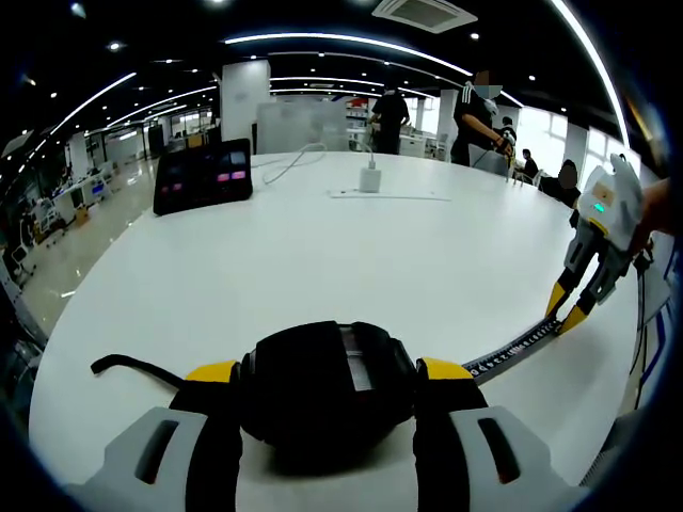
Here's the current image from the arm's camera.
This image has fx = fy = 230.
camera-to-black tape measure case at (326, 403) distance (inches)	2.6
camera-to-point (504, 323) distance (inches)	7.5
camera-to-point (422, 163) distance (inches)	36.7
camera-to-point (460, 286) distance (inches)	9.5
